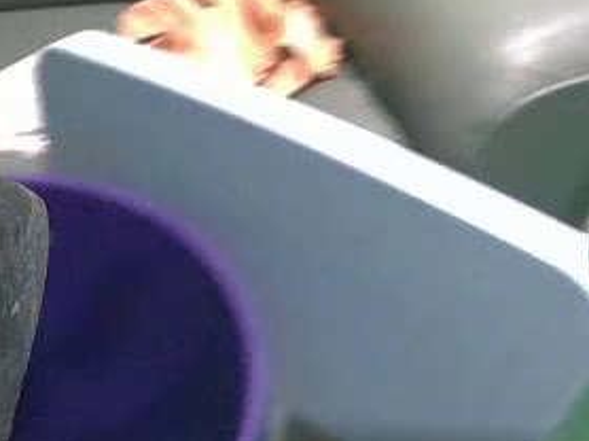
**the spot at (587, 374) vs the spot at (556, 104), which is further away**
The spot at (556, 104).

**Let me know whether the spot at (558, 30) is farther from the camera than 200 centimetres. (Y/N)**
N.

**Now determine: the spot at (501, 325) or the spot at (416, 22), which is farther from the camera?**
The spot at (416, 22).

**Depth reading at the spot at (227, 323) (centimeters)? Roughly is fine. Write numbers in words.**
Forty-four centimetres.

